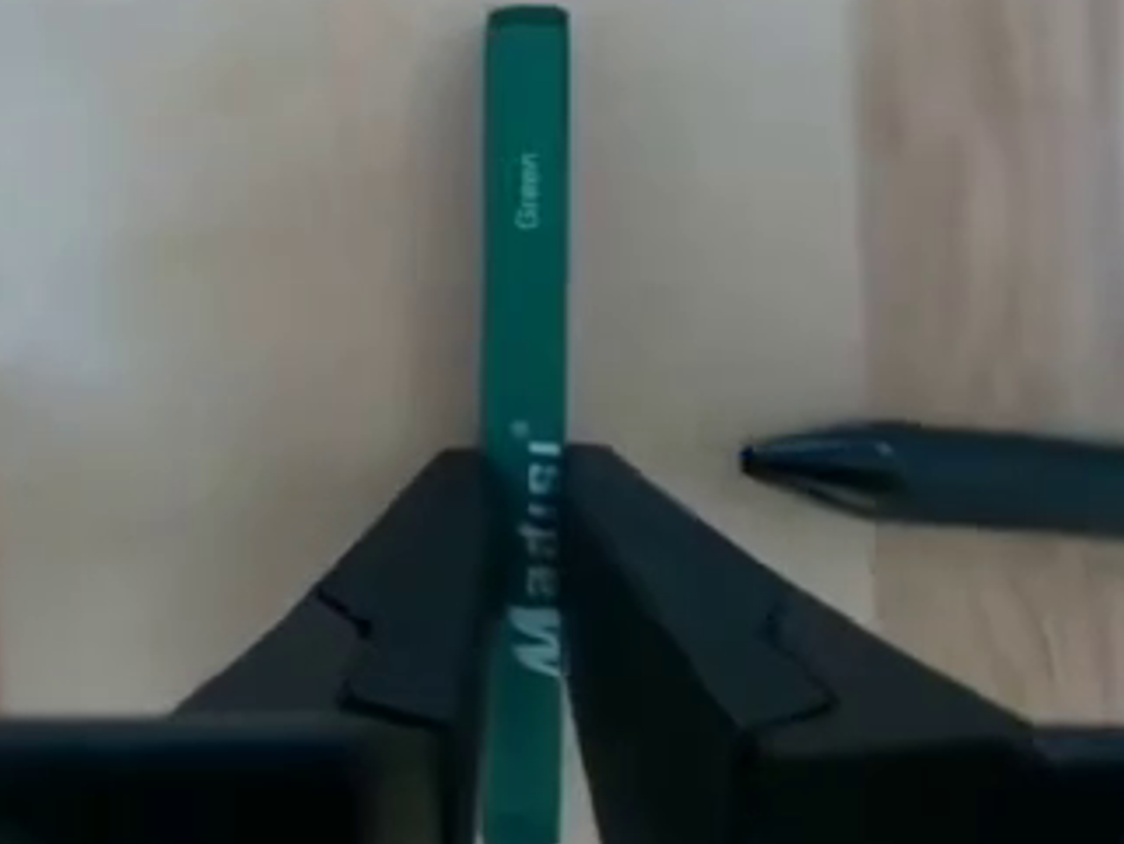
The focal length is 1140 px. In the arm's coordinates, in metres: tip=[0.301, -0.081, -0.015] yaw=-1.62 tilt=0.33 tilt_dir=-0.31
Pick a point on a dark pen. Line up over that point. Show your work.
Dark pen: pixel (1122, 492)
Going straight down, the gripper lands at: (529, 506)
Error right in the image ~ 0.053 m
Error up in the image ~ 0.002 m
Image right, in the arm's axes = (cos(yaw), sin(yaw)) = (cos(-1.62), sin(-1.62)) = (-0.049, -0.999)
Image up, in the arm's axes = (-sin(yaw), cos(yaw)) = (0.999, -0.049)
Move = error right * image right + error up * image up = 0.053 * (-0.049, -0.999) + 0.002 * (0.999, -0.049) = (-0.001, -0.053) m
Target = tip + move = (0.301, -0.081) + (-0.001, -0.053) = (0.300, -0.134) m
Distance to move = sqrt((-0.001)**2 + (-0.053)**2) = 0.053 m
Lined up already (within 0.02 m)? 0.053 >= 0.02, so no
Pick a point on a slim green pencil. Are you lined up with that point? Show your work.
Slim green pencil: pixel (523, 337)
Going straight down, the gripper lands at: (529, 506)
Error right in the image ~ -0.003 m
Error up in the image ~ 0.017 m
Image right, in the arm's axes = (cos(yaw), sin(yaw)) = (cos(-1.62), sin(-1.62)) = (-0.049, -0.999)
Image up, in the arm's axes = (-sin(yaw), cos(yaw)) = (0.999, -0.049)
Move = error right * image right + error up * image up = -0.003 * (-0.049, -0.999) + 0.017 * (0.999, -0.049) = (0.017, 0.002) m
Target = tip + move = (0.301, -0.081) + (0.017, 0.002) = (0.318, -0.079) m
Distance to move = sqrt(0.017**2 + 0.002**2) = 0.017 m
Lined up (within 0.02 m)? 0.017 < 0.02, so yes
